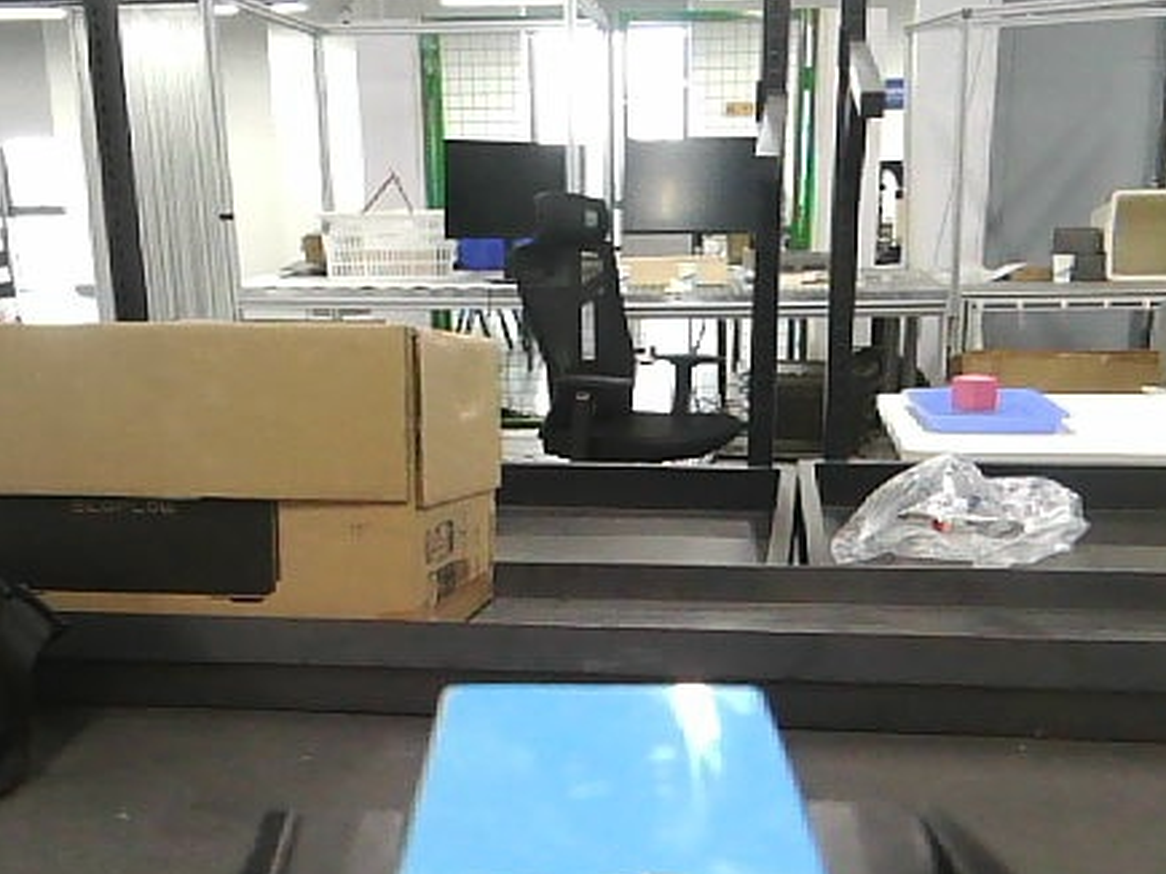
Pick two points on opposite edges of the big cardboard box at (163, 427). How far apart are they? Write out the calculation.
Actual span ≈ 21.3 cm
Edges: (163, 325), (163, 609)
Span in the image = 609 - 325 = 284 px
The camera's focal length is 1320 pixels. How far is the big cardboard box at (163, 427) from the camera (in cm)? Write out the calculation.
Distance from the camera = focal length · actual span / span in the image = 1320 · 21.3 / 284 = 99.0 cm
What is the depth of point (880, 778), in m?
0.868
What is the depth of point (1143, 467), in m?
1.814
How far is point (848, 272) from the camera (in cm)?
184.1
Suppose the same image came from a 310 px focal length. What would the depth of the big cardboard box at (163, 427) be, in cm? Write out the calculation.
Distance from the camera = focal length · actual span / span in the image = 310 · 21.3 / 284 = 23.2 cm
